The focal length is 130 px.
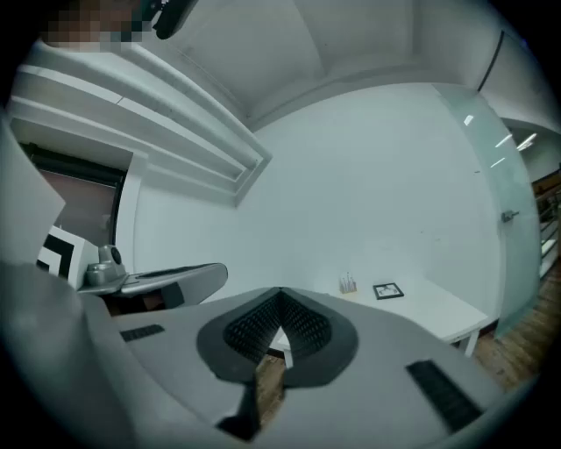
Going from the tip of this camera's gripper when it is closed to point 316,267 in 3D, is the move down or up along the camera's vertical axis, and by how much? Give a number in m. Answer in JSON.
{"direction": "down", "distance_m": 0.286}

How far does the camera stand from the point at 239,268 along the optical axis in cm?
127.6

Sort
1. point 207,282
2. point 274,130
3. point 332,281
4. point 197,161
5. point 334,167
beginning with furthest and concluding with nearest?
point 274,130, point 197,161, point 334,167, point 332,281, point 207,282

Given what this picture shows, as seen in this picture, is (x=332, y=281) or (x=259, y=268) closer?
(x=332, y=281)

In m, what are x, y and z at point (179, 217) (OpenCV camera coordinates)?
(-0.816, -0.042, 0.910)

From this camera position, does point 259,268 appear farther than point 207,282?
Yes

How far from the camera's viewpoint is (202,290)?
0.108 m

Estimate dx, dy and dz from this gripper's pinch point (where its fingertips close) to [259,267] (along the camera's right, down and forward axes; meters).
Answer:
(-0.184, 0.356, 1.057)

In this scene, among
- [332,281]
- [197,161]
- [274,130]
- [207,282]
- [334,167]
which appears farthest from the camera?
[274,130]

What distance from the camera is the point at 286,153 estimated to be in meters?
1.193

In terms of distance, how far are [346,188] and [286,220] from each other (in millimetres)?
541

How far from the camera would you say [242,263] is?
4.147 feet

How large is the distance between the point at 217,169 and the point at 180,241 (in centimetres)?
84.1

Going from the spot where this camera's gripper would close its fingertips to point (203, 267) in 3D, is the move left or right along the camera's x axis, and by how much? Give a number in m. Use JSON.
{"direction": "left", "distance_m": 0.068}

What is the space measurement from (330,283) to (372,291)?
0.295m

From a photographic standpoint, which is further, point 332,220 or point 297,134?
point 297,134

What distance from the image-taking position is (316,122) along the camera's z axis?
1.085 metres

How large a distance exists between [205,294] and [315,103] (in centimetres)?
173.9

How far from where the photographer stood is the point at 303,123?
1149 mm

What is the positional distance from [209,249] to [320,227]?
37.41 inches

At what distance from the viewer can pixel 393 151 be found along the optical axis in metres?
0.752

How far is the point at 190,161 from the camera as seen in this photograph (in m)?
1.055

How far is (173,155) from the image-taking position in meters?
0.929

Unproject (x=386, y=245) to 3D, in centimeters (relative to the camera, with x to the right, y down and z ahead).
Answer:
(69.6, 15.7, 73.2)

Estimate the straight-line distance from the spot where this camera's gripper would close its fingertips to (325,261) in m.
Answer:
0.899

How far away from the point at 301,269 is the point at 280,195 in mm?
645

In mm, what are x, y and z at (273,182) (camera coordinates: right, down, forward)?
(-73, -373, 1218)
